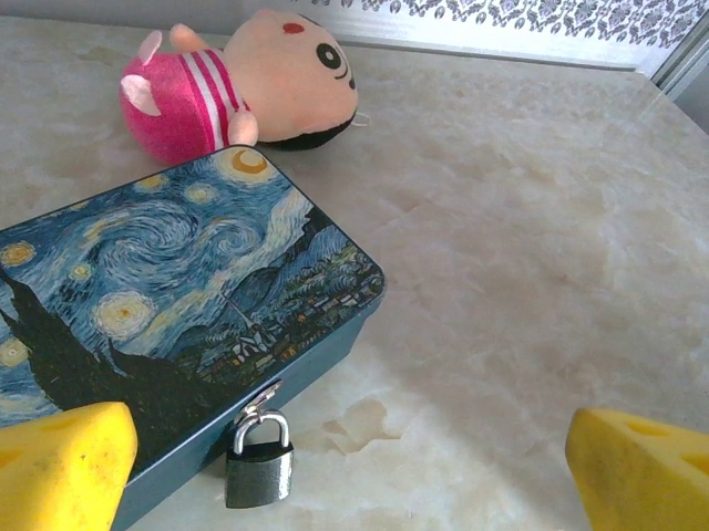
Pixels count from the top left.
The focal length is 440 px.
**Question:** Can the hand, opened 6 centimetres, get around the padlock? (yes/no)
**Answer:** Yes

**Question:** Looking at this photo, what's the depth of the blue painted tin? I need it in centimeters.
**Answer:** ~19.7 centimetres

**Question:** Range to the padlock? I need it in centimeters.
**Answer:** ~20.3 centimetres

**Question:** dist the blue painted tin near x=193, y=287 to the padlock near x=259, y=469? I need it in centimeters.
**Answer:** ~9.1 centimetres

